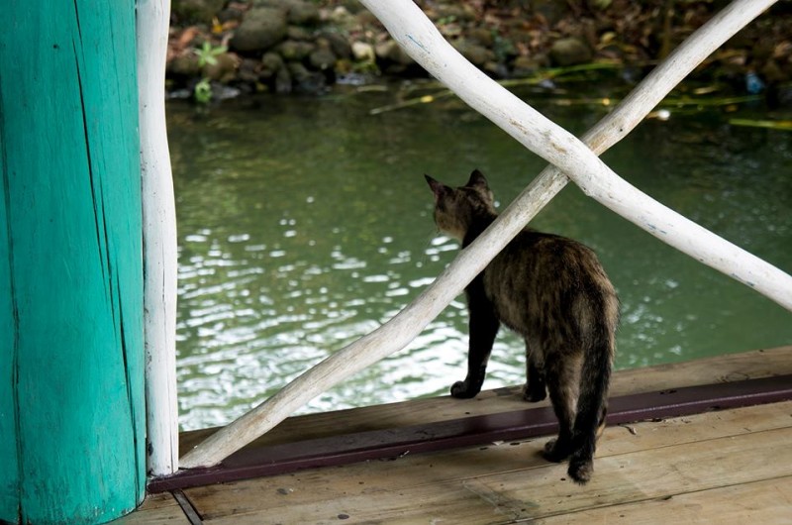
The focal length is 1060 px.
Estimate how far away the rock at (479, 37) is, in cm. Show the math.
Edges: (468, 32), (493, 42)
Real size ≈ 27.0 cm
Size in pixels = √((493 − 468)² + (42 − 32)²) = 27 px
Distance from the camera = focal length × real size / size in pixels = 1060 × 27.0 / 27 = 1060.0 cm
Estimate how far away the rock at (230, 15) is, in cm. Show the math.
Edges: (218, 14), (243, 13)
Real size ≈ 25.6 cm
Size in pixels = √((243 − 218)² + (14 − 13)²) = 25 px
Distance from the camera = focal length × real size / size in pixels = 1060 × 25.6 / 25 = 1085.4 cm
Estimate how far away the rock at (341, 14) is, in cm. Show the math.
Edges: (328, 17), (354, 17)
Real size ≈ 27.0 cm
Size in pixels = 354 − 328 = 26 px
Distance from the camera = focal length × real size / size in pixels = 1060 × 27.0 / 26 = 1100.8 cm
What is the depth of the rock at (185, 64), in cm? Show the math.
Edges: (166, 68), (200, 68)
Real size ≈ 30.9 cm
Size in pixels = 200 − 166 = 34 px
Distance from the camera = focal length × real size / size in pixels = 1060 × 30.9 / 34 = 963.4 cm
